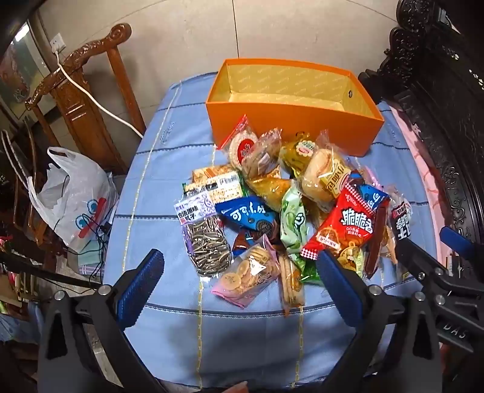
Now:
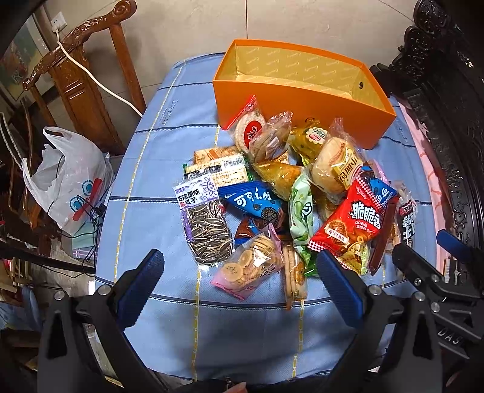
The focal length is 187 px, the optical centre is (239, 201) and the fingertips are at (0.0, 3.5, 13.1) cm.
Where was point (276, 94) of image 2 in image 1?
[266, 112]
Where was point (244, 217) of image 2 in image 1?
[241, 230]
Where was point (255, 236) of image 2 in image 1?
[251, 247]
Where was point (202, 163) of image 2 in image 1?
[200, 181]
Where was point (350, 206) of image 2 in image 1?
[340, 213]
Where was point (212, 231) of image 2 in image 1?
[211, 244]
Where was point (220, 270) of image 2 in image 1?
[219, 280]
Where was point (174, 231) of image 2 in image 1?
[176, 245]
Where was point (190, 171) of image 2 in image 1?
[189, 190]
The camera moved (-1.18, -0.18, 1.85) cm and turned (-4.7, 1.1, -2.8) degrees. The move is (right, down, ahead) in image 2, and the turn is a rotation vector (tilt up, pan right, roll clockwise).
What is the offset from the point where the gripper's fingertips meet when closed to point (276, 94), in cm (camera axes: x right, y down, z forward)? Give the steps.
In image 1: (266, 112)
Lens distortion: too large to triangulate
Depth ≈ 26.1 cm
Right of the camera ≈ 5.8 cm
Down from the camera ≈ -17.1 cm
From the fingertips = (right, down, depth) - fingertips = (5.8, -17.1, 26.1) - (0.0, 3.5, 13.1) = (5.8, -20.6, 13.0) cm
Would the fingertips close on that exact spot? no
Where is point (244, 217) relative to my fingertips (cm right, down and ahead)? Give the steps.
In image 1: (241, 230)
Lens distortion: small
Without the rotation = (241, 230) rotated by (4.7, -1.1, 2.8) degrees = (236, 214)
Parallax in x = 236 - 244 = -8 px, too small to triangulate
Depth ≈ 26.2 cm
Right of the camera = (x - centre x) × depth / focal length = (244 - 239) × 26.2 / 187 = 0.7 cm
Down from the camera = (y - centre y) × depth / focal length = (217 - 201) × 26.2 / 187 = 2.2 cm
From the fingertips = (right, down, depth) - fingertips = (0.7, 2.2, 26.2) - (0.0, 3.5, 13.1) = (0.7, -1.3, 13.1) cm
Would the fingertips close on that exact spot? no
